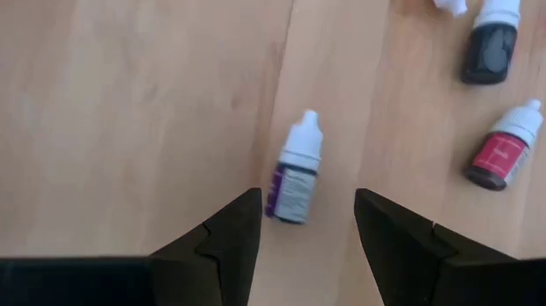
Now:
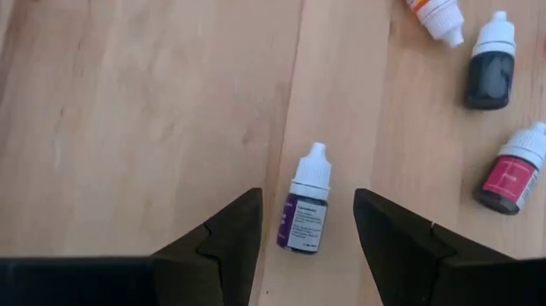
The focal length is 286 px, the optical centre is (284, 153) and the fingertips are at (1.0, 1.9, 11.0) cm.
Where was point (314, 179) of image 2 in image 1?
[305, 148]
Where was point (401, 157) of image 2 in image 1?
[393, 130]
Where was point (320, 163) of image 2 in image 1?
[312, 131]
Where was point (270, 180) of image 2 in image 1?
[258, 147]
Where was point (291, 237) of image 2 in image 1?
[278, 207]
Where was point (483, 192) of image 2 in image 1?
[473, 167]
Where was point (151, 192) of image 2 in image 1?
[131, 158]
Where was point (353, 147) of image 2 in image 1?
[346, 117]
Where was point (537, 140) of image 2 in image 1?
[530, 117]
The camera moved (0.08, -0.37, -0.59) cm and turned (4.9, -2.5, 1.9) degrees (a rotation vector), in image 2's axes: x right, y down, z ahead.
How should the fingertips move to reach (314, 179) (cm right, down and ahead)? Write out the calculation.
Same point in image 1: (305, 148)
Lens distortion: small
Without the rotation = (305, 148) rotated by (-4.9, 2.5, -1.9) degrees = (318, 172)
Disparity in y = 172 - 179 = -7 px, too small to triangulate
Estimated depth ≈ 13.3 cm
Right of the camera = (x - centre x) * depth / focal length = (314 - 284) * 13.3 / 286 = 1.4 cm
Down from the camera = (y - centre y) * depth / focal length = (179 - 153) * 13.3 / 286 = 1.2 cm
Offset = (right, down, depth) - fingertips = (1.4, 1.2, 13.3) - (1.0, 1.9, 11.0) = (0.4, -0.7, 2.3) cm
Would the fingertips close on that exact spot? no
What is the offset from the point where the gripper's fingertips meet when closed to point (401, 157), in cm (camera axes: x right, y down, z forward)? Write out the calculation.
Same point in image 1: (393, 130)
Lens distortion: small
Without the rotation = (393, 130) rotated by (-4.9, 2.5, -1.9) degrees = (407, 150)
Disparity in y = 150 - 157 = -7 px, too small to triangulate
Estimated depth ≈ 15.0 cm
Right of the camera = (x - centre x) * depth / focal length = (401 - 284) * 15.0 / 286 = 6.1 cm
Down from the camera = (y - centre y) * depth / focal length = (157 - 153) * 15.0 / 286 = 0.2 cm
Offset = (right, down, depth) - fingertips = (6.1, 0.2, 15.0) - (1.0, 1.9, 11.0) = (5.1, -1.7, 4.0) cm
Would the fingertips close on that exact spot? no
